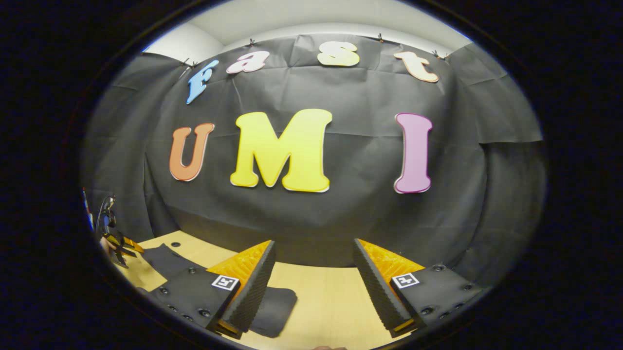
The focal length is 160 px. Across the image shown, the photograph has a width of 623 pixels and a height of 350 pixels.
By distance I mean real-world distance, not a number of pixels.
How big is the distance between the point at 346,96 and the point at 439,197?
0.60 metres

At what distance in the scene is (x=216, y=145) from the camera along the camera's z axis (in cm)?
60.6

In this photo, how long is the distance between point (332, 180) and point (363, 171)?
0.11 m

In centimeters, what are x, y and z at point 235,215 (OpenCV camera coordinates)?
(-30.6, 15.2, 57.2)

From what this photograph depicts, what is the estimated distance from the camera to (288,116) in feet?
1.81

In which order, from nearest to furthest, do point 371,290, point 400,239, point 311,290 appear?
point 371,290
point 311,290
point 400,239

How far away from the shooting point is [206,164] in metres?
0.61

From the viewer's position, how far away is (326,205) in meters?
0.53

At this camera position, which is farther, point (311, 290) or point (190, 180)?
point (190, 180)

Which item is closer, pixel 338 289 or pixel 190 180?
pixel 338 289

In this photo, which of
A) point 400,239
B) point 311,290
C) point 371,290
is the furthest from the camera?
point 400,239

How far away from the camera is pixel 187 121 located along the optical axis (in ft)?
2.12

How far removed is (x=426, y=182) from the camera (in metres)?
0.48

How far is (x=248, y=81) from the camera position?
597mm

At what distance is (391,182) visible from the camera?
0.50 meters

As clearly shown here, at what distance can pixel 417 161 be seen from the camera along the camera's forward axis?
478 mm

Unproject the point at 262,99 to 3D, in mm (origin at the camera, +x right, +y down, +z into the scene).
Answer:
(-213, -405, 578)

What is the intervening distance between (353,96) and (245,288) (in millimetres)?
694

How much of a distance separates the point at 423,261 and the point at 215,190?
3.374 feet

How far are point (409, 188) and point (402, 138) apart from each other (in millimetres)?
208

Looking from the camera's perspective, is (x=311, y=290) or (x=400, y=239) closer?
(x=311, y=290)

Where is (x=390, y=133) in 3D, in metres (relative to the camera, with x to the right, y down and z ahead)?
(0.292, -0.202, 0.500)

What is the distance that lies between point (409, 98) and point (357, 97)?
0.804ft
